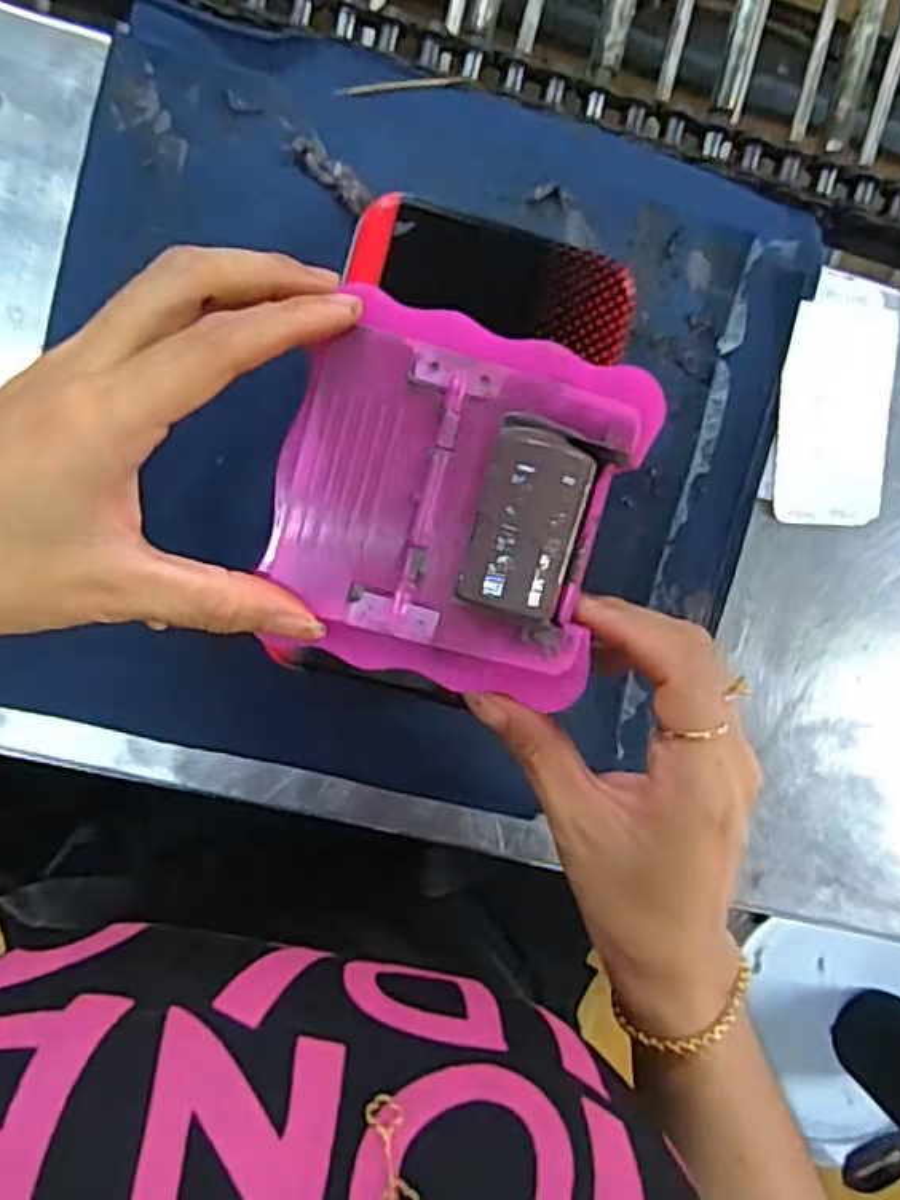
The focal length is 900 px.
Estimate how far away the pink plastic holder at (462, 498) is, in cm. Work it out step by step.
Endpoints: (465, 314), (359, 671)
Actual size ≈ 11.1 cm
Apparent size = √((465 − 359)² + (671 − 314)²) = 372 px
Distance from the camera = focal length × actual size / apparent size = 900 × 11.1 / 372 = 26.9 cm
